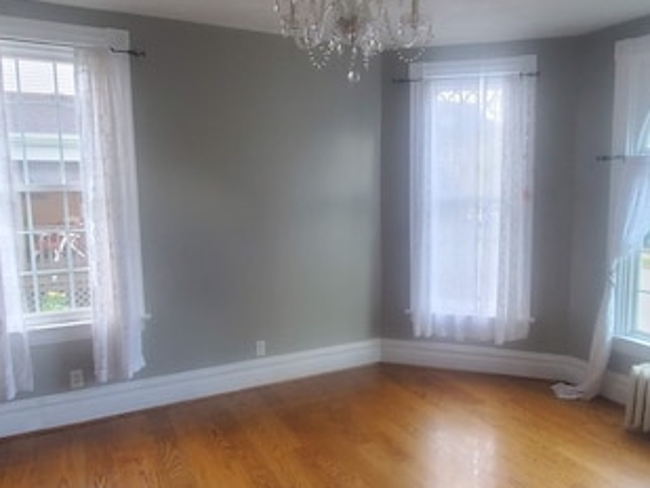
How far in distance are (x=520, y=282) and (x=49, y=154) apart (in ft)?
10.3

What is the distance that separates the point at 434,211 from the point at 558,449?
5.98ft

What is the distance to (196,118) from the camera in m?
3.41

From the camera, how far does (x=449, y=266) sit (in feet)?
12.4

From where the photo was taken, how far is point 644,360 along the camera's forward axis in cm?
300

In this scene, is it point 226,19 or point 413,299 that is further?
point 413,299

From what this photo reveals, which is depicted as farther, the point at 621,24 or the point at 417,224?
the point at 417,224

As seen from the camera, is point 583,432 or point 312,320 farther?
point 312,320

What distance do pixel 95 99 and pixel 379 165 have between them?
6.42ft

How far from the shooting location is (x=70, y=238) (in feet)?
10.8

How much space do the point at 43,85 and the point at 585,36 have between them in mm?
3393

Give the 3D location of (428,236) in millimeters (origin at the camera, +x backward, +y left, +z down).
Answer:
(-3774, -812, -60)

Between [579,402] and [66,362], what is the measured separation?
3245 mm

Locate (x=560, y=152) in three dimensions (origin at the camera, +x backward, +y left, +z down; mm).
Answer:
(-3360, -1683, -650)

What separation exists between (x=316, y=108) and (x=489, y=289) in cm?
185

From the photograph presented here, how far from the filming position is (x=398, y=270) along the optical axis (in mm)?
3998

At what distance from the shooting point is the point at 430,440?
286 cm

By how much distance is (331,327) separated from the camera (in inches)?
157

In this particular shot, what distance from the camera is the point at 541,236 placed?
350cm

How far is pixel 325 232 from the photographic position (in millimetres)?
3873

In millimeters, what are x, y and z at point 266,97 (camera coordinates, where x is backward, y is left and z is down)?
(-3570, 373, -1019)
